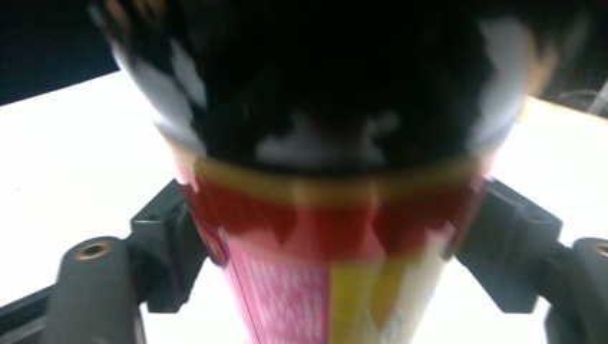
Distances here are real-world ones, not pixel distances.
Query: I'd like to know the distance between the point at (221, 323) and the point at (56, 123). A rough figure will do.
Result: Approximately 27 centimeters
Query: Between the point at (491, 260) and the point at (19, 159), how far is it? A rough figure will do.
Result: Approximately 33 centimeters
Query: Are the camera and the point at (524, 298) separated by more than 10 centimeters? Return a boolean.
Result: False
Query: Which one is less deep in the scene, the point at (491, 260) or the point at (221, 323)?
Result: The point at (491, 260)
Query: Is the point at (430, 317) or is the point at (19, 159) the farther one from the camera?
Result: The point at (19, 159)
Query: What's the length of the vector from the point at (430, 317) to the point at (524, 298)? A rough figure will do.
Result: Approximately 8 centimeters
